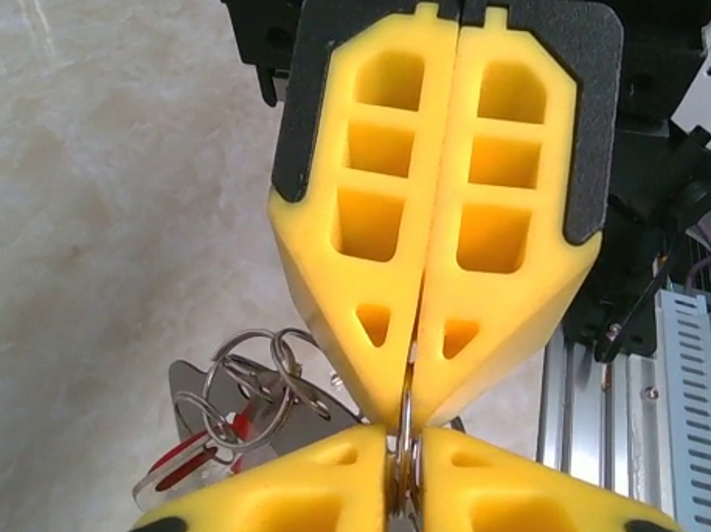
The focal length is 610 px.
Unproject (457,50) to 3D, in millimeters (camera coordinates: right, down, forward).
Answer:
(16, -35, 95)

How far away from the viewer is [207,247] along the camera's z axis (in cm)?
48.4

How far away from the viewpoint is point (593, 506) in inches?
2.65

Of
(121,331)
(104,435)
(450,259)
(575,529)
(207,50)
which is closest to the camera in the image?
(575,529)

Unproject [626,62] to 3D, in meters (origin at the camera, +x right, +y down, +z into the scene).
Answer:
(0.059, -0.044, 0.126)

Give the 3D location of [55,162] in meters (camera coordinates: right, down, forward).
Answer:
(-0.251, -0.088, 0.525)

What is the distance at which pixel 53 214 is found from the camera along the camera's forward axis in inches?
19.31

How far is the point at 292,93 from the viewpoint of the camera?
98 millimetres

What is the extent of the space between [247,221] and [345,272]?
421 mm

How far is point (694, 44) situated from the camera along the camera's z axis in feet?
0.40

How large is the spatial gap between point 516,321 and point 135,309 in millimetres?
400

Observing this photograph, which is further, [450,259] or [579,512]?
[450,259]

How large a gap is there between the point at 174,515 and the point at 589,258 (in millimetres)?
65

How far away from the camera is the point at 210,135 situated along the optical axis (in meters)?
0.56

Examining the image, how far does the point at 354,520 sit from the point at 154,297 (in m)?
0.41

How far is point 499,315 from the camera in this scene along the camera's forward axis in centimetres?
8.8

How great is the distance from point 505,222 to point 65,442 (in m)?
0.37

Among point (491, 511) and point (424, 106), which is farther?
point (424, 106)

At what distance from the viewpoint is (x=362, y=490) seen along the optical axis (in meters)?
0.07

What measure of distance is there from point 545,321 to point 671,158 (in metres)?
0.34

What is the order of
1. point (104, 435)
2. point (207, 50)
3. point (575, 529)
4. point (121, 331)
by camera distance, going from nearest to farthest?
1. point (575, 529)
2. point (104, 435)
3. point (121, 331)
4. point (207, 50)

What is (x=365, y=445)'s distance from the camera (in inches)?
3.33

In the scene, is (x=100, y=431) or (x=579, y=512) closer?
(x=579, y=512)
